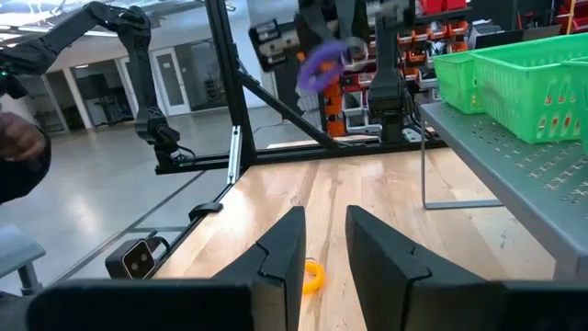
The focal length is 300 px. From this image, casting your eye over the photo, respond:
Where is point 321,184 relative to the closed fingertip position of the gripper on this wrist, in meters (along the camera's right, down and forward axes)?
(0.042, 0.016, 0.475)

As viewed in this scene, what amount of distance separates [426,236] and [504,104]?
20.7cm

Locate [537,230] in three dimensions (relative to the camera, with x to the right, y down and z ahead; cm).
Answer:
(11.1, 2.9, 13.4)

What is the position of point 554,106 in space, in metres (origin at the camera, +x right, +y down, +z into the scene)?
(0.168, -0.039, 0.190)

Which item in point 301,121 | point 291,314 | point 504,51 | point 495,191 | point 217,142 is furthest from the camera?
point 217,142

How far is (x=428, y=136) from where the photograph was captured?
67.4 centimetres

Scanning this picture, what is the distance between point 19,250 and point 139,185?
8.368ft

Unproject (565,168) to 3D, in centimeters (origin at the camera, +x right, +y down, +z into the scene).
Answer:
(15.5, 0.1, 16.8)

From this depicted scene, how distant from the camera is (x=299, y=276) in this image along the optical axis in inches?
3.19

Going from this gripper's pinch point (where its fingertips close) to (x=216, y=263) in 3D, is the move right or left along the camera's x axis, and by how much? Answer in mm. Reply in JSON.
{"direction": "left", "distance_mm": 115}

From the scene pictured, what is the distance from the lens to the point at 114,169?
12.207 feet

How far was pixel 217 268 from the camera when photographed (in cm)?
38.8

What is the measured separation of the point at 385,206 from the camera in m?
0.470

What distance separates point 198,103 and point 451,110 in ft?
15.133

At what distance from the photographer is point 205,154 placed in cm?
81.8

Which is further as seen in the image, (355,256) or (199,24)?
(199,24)

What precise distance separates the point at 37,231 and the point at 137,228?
0.944 meters

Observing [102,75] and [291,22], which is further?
[102,75]

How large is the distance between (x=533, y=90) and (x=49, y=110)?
18.321 ft

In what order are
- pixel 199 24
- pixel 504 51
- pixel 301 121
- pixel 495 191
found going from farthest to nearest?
pixel 199 24 > pixel 301 121 > pixel 504 51 > pixel 495 191

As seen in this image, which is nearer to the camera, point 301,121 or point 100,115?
point 301,121

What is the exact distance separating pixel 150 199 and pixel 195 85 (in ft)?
7.732

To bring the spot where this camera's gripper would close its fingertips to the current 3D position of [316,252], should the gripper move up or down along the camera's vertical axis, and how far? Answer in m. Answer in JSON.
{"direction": "down", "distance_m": 0.094}

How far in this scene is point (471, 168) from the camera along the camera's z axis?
21.7cm

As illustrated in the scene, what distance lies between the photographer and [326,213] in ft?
1.561

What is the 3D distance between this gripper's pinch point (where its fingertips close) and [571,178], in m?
0.145

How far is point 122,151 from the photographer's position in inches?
174.99
